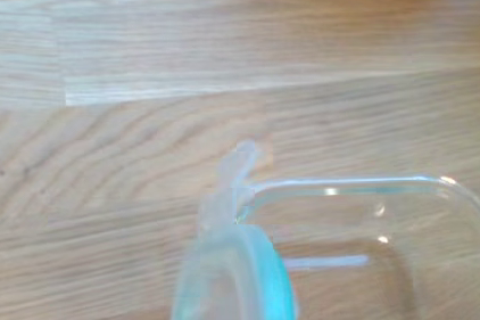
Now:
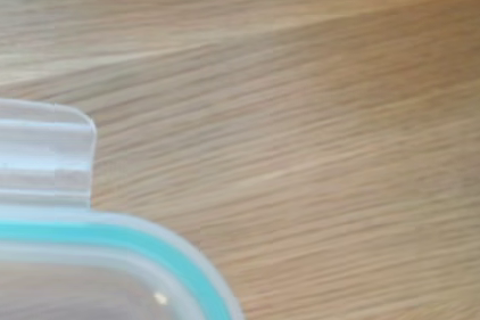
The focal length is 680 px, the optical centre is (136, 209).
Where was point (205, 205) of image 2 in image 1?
[441, 173]
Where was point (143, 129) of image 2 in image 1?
[401, 120]
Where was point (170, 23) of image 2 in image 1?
[413, 53]
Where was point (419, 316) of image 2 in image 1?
out of view
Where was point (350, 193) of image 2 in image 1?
out of view
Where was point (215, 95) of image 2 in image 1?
[444, 102]
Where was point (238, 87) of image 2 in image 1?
[457, 99]
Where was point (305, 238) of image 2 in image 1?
out of view
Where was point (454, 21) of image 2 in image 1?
out of view
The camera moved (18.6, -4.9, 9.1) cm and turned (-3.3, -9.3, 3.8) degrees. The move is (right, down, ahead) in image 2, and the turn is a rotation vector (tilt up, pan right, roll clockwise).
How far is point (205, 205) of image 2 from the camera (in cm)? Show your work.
Match in image 1: (441, 173)
Lens distortion: small
With the camera's turn undone = (441, 173) rotated by (3.3, 9.3, -3.8) degrees = (583, 102)
Shift in x = 583 - 205 = 378 px
Pixels from centre = 583 - 136 = 447 px
Depth = (focal length × move right - pixels from centre × move ahead) / shift = (680 × 18.6 - 447 × 9.1) / 378 = (12648 - 4067.7) / 378 = 8580.3 / 378 = 22.7 cm
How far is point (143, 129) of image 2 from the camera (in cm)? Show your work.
Match in image 1: (401, 120)
Lens distortion: small
With the camera's turn undone = (401, 120) rotated by (3.3, 9.3, -3.8) degrees = (533, 48)
Shift in x = 533 - 143 = 390 px
Pixels from centre = 533 - 136 = 397 px
Depth = (focal length × move right - pixels from centre × move ahead) / shift = (680 × 18.6 - 397 × 9.1) / 390 = (12648 - 3612.7) / 390 = 9035.3 / 390 = 23.2 cm
